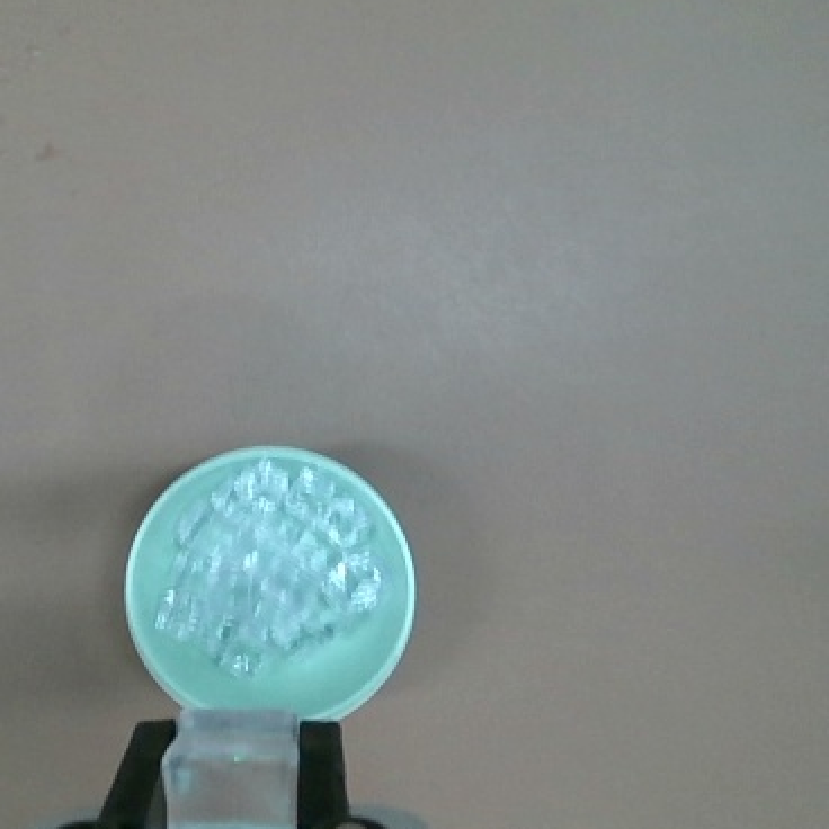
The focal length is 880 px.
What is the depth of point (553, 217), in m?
0.439
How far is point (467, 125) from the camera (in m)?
0.435
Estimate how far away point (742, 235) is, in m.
0.437
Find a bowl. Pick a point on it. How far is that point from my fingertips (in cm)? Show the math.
Where the fingertips would meet: pixel (236, 769), depth ~ 16.4 cm
Bowl: pixel (149, 584), depth ~ 42.1 cm
Ahead = object depth - fingertip depth = 42.1 - 16.4 = 25.7 cm
Right of the fingertips ~ -5.8 cm
Down from the fingertips ~ 0.4 cm
Distance = sqrt(ahead**2 + right**2 + down**2) = sqrt(25.7**2 + (-5.8)**2 + 0.4**2) = 26.3 cm
